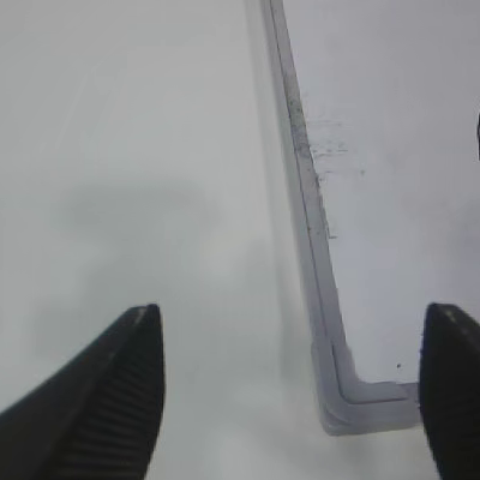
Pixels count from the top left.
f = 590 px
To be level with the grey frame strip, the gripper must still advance 139 millimetres.
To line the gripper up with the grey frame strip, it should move 35 millimetres right and 135 millimetres down.
